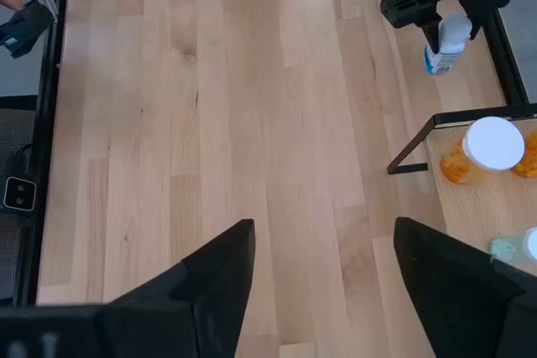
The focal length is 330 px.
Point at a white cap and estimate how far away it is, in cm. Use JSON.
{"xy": [493, 139], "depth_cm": 25.9}
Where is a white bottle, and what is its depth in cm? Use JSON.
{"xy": [455, 25], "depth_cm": 42.0}
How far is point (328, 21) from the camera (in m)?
0.546
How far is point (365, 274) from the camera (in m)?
0.439
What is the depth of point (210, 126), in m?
0.503
